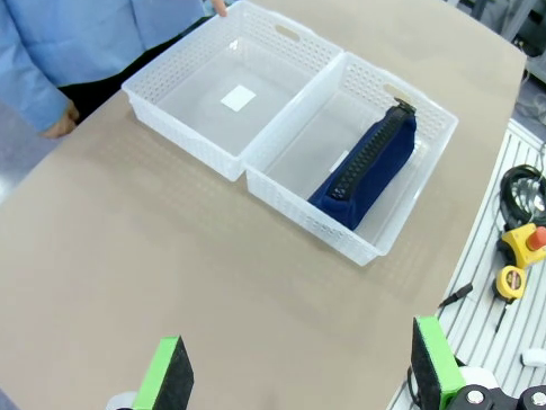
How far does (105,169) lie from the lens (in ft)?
1.846

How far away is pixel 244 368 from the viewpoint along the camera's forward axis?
0.460 m

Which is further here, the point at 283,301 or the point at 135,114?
the point at 135,114

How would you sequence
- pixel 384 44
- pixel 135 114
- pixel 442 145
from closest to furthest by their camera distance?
pixel 442 145, pixel 135 114, pixel 384 44

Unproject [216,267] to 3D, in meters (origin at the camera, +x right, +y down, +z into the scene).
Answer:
(-0.072, 0.080, 0.516)

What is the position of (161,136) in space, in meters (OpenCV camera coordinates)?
(-0.168, -0.104, 0.600)

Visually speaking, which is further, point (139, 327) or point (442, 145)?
point (442, 145)

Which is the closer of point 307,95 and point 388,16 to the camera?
point 307,95

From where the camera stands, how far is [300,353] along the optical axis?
18.74 inches

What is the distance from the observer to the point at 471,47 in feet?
2.711

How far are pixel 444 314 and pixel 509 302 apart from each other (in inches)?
5.55

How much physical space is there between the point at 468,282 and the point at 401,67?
433mm

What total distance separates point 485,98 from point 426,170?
0.337 metres

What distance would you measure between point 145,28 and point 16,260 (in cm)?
44.2

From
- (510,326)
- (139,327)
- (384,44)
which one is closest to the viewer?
(139,327)

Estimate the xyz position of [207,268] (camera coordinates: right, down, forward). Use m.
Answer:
(-0.083, 0.081, 0.513)

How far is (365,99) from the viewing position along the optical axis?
671 millimetres

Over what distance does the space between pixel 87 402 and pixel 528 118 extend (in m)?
2.436

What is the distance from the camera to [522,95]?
2.088 metres

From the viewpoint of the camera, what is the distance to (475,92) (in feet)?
2.457

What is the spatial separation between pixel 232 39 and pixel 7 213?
18.94 inches

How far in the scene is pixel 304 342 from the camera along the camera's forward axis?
0.482 metres

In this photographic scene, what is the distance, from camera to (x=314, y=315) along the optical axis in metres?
0.501
